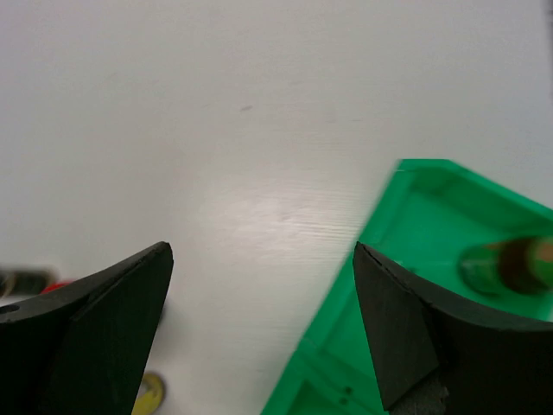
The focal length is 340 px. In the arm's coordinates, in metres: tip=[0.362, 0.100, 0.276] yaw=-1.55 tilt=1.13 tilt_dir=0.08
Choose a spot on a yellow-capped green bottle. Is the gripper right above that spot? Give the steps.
Yellow-capped green bottle: at (517, 264)
Spot straight below the gripper: (296, 280)
Error right in the image ≈ 0.191 m
Error up in the image ≈ 0.008 m
Image right, in the arm's axes = (cos(yaw), sin(yaw)) = (cos(-1.55), sin(-1.55)) = (0.021, -1.000)
Image up, in the arm's axes = (-sin(yaw), cos(yaw)) = (1.000, 0.021)
Move = error right × image right + error up × image up = 0.191 × (0.021, -1.000) + 0.008 × (1.000, 0.021) = (0.012, -0.191) m
Goal = tip + move = (0.362, 0.100) + (0.012, -0.191) = (0.374, -0.091) m
Distance to move = √(0.012² + (-0.191)²) = 0.191 m
Lined up (within 0.02 m)? 0.191 ≥ 0.02, so no
